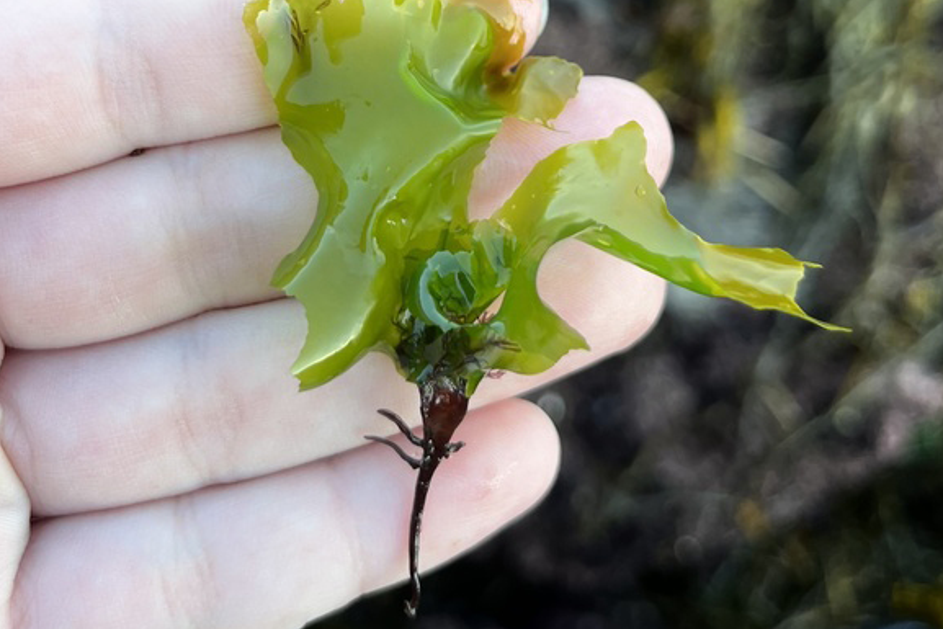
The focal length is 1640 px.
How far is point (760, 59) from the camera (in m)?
0.226
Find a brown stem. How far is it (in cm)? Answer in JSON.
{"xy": [433, 453], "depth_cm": 17.4}
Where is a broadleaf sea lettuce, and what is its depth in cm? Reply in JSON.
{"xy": [412, 193], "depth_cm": 17.2}
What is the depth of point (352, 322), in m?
0.170
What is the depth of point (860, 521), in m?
0.239
